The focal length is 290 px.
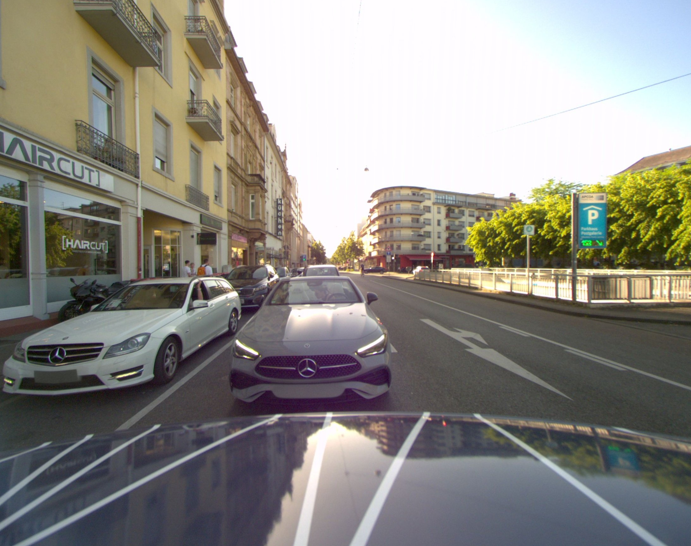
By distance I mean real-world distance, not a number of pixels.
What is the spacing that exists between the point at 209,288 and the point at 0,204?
186 inches

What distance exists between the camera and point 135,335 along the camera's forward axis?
3.68m

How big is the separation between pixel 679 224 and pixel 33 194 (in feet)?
92.3

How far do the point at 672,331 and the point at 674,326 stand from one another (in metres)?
0.44

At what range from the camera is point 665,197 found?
17.9 metres

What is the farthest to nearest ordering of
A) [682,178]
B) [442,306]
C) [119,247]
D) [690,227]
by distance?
[682,178] → [690,227] → [442,306] → [119,247]

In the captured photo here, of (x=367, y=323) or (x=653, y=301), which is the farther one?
(x=653, y=301)

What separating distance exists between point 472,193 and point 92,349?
75369 mm

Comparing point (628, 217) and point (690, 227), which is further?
point (628, 217)

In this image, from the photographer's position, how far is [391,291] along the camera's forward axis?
18.1 meters

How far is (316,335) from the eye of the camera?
3.28 meters

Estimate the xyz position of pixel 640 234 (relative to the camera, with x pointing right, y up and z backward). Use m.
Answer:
(18.65, 2.42, -19.38)

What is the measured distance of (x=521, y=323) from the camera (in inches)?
337

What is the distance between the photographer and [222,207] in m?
17.8

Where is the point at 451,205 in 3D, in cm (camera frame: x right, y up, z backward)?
(2419, 1545, -6766)

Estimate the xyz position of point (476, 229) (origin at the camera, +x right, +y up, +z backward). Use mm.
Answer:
(15267, 5092, -34770)

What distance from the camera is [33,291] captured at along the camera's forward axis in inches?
245

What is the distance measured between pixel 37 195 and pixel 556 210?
3419 cm

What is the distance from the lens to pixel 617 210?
66.9 feet

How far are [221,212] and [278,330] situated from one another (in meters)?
16.4

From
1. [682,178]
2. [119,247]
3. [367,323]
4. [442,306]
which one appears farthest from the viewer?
[682,178]

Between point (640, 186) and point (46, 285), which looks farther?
point (640, 186)

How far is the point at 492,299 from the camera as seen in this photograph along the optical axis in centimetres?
1387
